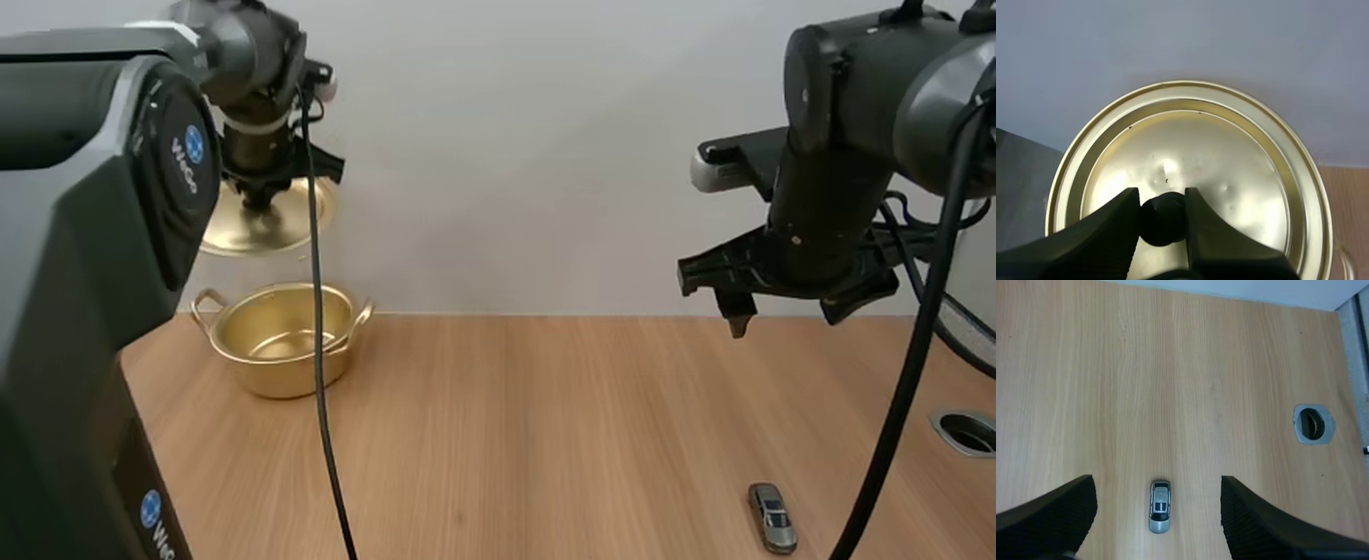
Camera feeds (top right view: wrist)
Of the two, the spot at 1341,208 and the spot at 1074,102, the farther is the spot at 1341,208.
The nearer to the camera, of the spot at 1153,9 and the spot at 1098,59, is the spot at 1153,9.
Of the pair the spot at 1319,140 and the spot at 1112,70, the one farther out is the spot at 1319,140.
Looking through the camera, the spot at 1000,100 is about 10 inches away.
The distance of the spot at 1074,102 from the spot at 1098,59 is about 3 inches.
